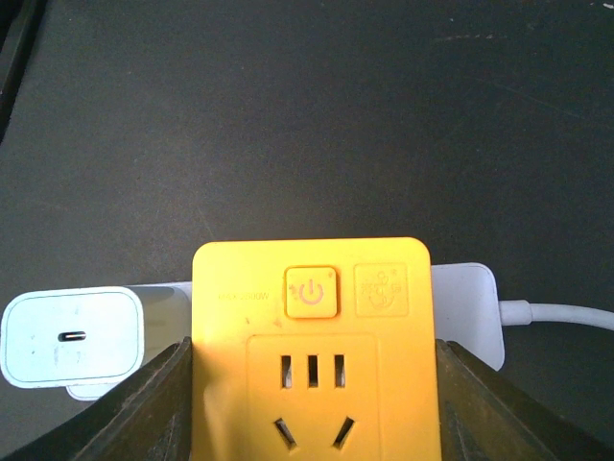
From the camera's perspective, does the white USB-C charger sit right or left of the hand? Answer: left
Tell me: which way should the gripper move sideways to line up with the white power strip, left or right? Answer: right
To end up at the white USB-C charger, should the power button be nudged left or right? Answer: left
